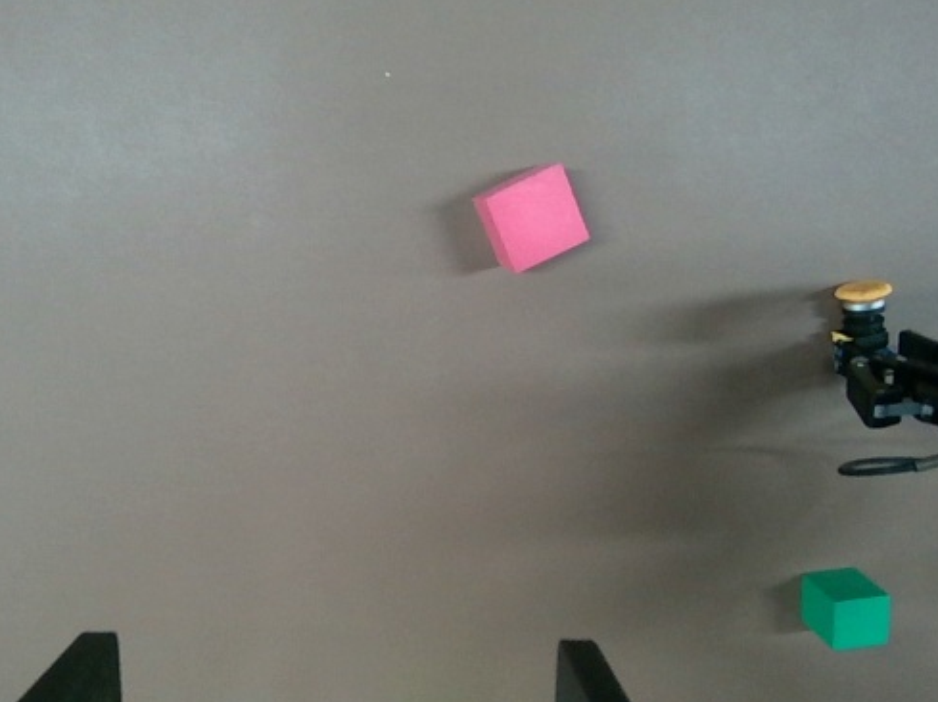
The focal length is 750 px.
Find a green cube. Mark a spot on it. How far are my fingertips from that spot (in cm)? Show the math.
Where the fingertips would meet: pixel (339, 680), depth ≈ 16.4 cm
Green cube: pixel (846, 610), depth ≈ 63.8 cm
Ahead = object depth - fingertip depth = 63.8 - 16.4 = 47.4 cm
Right of the fingertips ≈ 41.0 cm
Down from the fingertips ≈ 12.1 cm
Total distance = sqrt(ahead^2 + right^2 + down^2) = sqrt(47.4^2 + 41.0^2 + 12.1^2) = 63.8 cm
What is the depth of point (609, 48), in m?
0.559
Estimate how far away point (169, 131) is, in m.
0.567
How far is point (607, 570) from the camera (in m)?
0.679
